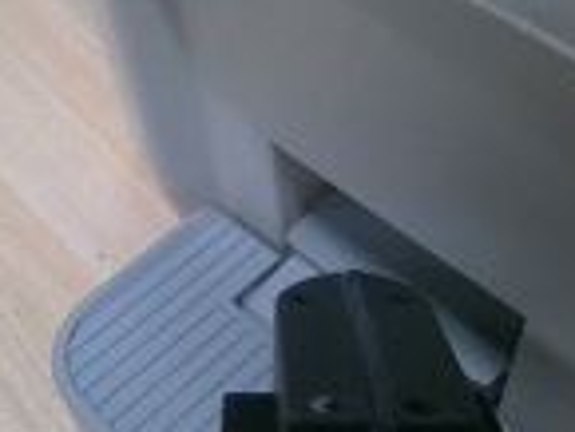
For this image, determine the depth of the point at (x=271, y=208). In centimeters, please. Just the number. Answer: 11.2
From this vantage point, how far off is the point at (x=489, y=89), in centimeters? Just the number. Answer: 7.2
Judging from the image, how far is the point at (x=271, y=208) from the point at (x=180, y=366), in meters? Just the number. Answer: 0.024
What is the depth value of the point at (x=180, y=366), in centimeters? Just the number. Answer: 11.0
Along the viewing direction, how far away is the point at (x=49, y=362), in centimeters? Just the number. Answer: 13.1
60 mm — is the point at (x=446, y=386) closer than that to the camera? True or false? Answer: False
